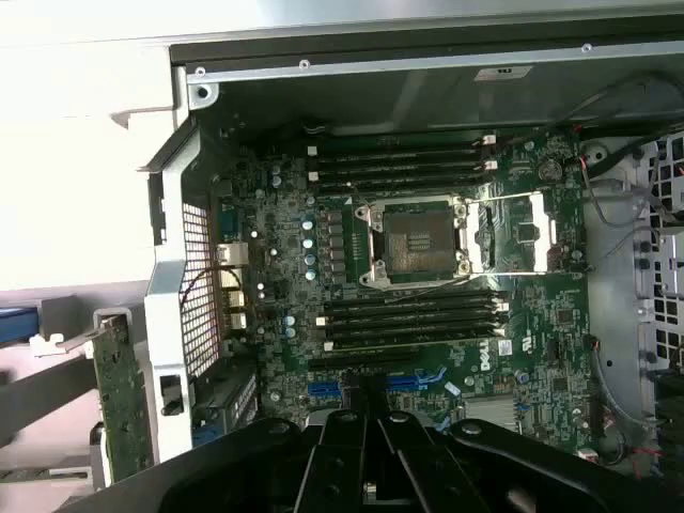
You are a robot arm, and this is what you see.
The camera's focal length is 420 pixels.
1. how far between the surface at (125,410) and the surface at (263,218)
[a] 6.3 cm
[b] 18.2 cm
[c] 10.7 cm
[b] 18.2 cm
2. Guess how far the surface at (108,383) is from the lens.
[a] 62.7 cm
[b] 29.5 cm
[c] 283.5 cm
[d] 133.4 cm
[b] 29.5 cm
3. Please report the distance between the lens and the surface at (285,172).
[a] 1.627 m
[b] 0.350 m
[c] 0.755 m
[b] 0.350 m
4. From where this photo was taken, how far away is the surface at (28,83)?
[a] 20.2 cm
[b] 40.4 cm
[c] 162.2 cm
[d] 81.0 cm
[a] 20.2 cm
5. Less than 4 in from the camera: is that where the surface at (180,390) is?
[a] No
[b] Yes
[a] No
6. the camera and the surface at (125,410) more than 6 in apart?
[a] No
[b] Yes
[b] Yes
